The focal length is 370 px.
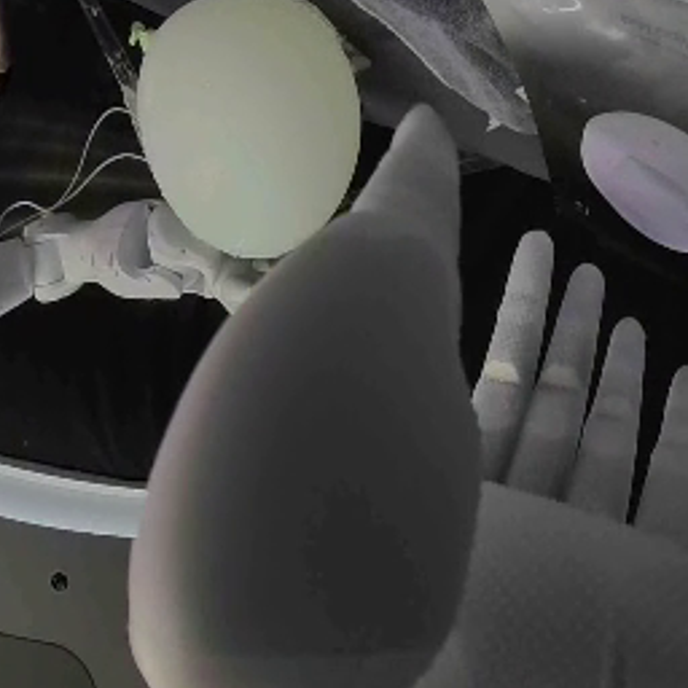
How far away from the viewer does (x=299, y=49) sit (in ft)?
0.664

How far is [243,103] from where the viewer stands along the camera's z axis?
0.205 meters

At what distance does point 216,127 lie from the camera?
21.0 centimetres

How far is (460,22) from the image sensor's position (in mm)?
125

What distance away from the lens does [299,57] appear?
20.4cm

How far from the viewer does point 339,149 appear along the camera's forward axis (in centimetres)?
23.5

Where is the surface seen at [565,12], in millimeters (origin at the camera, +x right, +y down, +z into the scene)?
(62, -78, 75)

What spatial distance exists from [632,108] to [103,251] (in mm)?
571

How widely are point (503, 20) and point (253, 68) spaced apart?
0.158 m

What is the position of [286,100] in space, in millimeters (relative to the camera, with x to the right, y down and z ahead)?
(-40, -119, 209)

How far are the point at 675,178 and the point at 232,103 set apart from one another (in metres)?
0.236

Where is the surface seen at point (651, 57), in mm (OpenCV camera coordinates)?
(83, -64, 64)

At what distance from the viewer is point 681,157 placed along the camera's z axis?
8.3cm

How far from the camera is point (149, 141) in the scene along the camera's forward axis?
0.721ft

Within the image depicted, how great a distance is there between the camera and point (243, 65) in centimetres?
19.8

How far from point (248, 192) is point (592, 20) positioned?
208 millimetres
